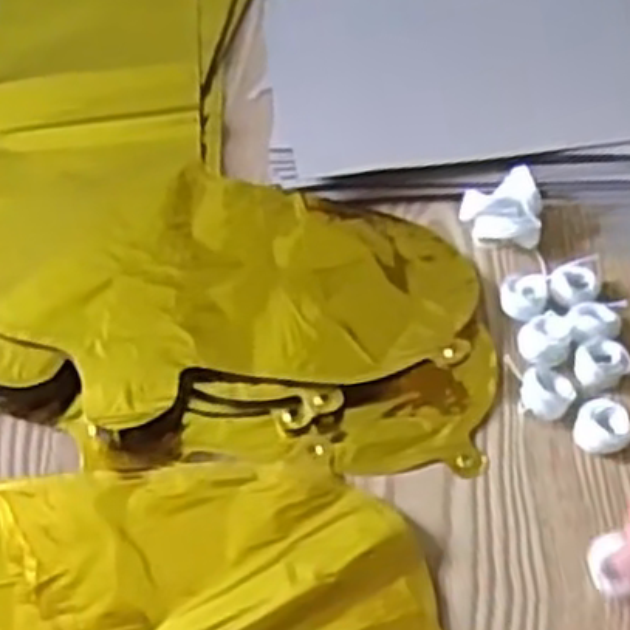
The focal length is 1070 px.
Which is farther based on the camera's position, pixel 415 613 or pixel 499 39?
pixel 499 39

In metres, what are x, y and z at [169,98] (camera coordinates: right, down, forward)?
(-0.082, -0.122, 0.613)

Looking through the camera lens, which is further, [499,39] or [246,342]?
[499,39]

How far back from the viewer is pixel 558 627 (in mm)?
378

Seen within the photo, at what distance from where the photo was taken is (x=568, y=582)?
0.389m

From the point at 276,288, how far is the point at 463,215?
3.94 inches

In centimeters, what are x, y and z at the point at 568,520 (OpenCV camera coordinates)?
(9.7, 7.9, 40.7)

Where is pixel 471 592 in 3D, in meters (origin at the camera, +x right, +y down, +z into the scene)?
(0.058, 0.102, 0.390)

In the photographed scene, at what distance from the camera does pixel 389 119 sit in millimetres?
561

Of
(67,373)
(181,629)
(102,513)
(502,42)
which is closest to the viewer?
(181,629)

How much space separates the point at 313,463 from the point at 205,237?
0.448ft

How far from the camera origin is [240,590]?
39.2 centimetres

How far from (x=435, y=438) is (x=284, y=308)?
93 millimetres

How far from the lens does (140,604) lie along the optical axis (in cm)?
39.2

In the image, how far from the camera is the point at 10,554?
41.3 centimetres

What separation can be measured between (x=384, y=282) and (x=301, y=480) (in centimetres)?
10.6

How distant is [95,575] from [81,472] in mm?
51

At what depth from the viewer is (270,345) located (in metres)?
0.469

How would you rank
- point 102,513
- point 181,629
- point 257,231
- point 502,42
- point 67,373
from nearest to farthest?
point 181,629
point 102,513
point 67,373
point 257,231
point 502,42

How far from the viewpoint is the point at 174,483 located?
429 mm

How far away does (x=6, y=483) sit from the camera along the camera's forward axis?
0.437 metres

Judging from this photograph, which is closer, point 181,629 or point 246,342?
point 181,629
